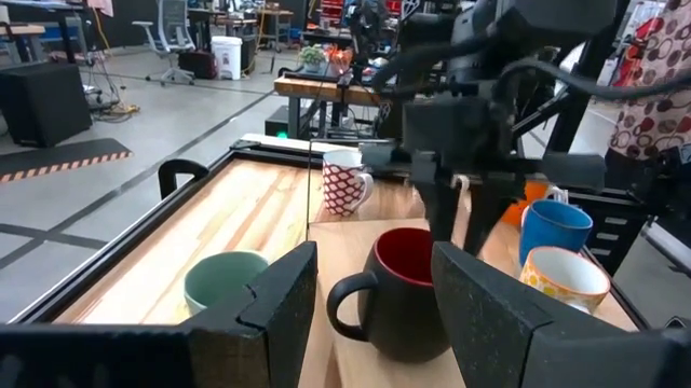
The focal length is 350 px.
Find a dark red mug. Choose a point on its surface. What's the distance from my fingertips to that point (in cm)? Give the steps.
Where the fingertips would meet: pixel (380, 258), depth ~ 11.0 cm
Dark red mug: pixel (405, 285), depth ~ 28.7 cm
Ahead = object depth - fingertip depth = 28.7 - 11.0 = 17.7 cm
Right of the fingertips ~ 3.7 cm
Down from the fingertips ~ 5.3 cm
Total distance = sqrt(ahead**2 + right**2 + down**2) = sqrt(17.7**2 + 3.7**2 + 5.3**2) = 18.8 cm
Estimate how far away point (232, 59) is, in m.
5.494
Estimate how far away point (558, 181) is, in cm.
22.6
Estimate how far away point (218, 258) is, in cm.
38.1
